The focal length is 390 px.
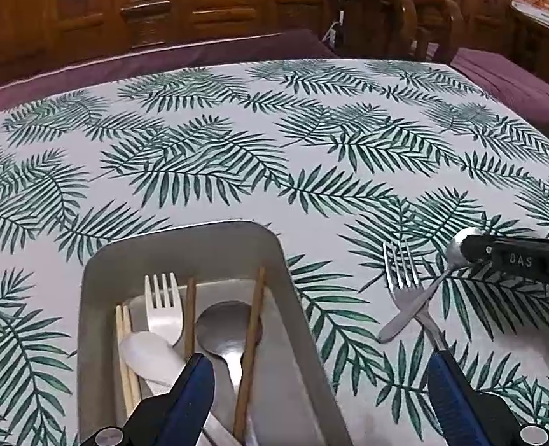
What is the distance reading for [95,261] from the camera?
8.84 inches

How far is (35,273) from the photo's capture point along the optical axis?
286 mm

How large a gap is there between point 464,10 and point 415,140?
1233 millimetres

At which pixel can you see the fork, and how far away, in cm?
(403,269), 29.2 cm

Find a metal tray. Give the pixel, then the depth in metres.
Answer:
(104, 336), 0.224 metres

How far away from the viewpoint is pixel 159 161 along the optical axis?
1.329 ft

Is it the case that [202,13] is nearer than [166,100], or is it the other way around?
[166,100]

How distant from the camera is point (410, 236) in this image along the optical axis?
1.054ft

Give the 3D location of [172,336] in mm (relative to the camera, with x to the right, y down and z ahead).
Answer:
(-68, 72, 241)

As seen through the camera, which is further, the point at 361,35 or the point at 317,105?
the point at 361,35

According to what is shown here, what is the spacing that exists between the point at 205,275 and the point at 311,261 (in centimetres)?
8.2

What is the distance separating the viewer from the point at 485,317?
0.256 meters

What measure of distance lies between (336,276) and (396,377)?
0.297 ft

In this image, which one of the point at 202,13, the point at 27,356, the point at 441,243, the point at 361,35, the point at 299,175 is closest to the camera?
the point at 27,356

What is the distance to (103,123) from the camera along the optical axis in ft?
1.564

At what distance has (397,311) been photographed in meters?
0.262

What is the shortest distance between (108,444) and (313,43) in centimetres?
120.3

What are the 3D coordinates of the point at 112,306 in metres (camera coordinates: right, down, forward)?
(-0.113, 0.055, 0.250)

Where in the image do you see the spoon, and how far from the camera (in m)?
(419, 301), 0.268 m

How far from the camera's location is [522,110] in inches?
34.36
